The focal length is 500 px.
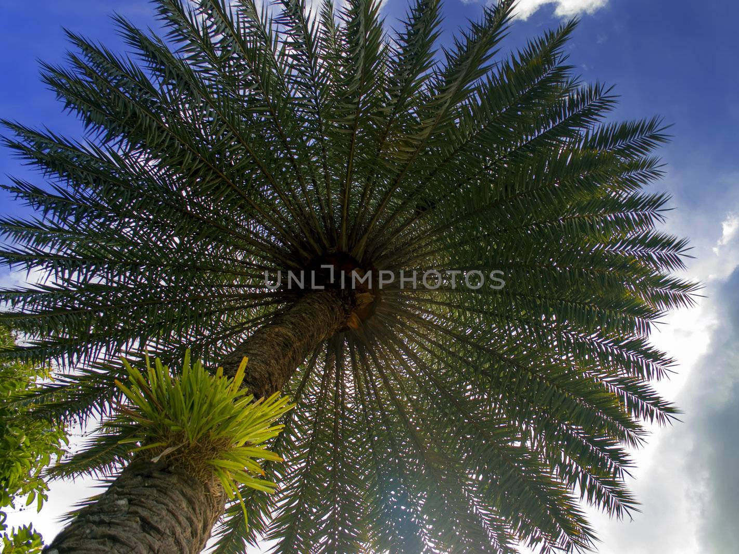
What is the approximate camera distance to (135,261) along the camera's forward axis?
5109 millimetres

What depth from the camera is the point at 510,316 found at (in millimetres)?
5370

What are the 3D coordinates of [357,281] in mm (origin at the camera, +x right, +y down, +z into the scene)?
(-143, 58, 5779)

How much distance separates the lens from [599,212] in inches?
200

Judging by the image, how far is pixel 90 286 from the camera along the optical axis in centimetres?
496

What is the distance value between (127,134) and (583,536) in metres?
5.96

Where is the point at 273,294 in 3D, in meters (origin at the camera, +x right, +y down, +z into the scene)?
(-1.16, 0.21, 6.03)

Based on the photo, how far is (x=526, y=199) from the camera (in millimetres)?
4947

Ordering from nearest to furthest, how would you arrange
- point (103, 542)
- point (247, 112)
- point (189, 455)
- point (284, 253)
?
point (103, 542), point (189, 455), point (247, 112), point (284, 253)

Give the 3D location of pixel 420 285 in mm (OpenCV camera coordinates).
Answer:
(644, 108, 6219)

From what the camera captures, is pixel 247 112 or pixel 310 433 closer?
pixel 247 112

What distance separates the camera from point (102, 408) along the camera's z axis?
5.01 meters

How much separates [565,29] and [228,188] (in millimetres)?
3758

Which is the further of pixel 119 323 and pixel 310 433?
pixel 310 433

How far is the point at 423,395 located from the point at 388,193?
2.56 m

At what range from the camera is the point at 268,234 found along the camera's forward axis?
232 inches

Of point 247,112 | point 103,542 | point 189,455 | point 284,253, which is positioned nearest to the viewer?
point 103,542

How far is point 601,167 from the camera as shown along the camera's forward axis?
502 centimetres

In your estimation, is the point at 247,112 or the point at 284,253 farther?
the point at 284,253

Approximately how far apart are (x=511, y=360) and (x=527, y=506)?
4.69 feet

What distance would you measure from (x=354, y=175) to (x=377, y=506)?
3895 mm

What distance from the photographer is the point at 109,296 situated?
5061mm

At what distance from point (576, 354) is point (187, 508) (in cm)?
426
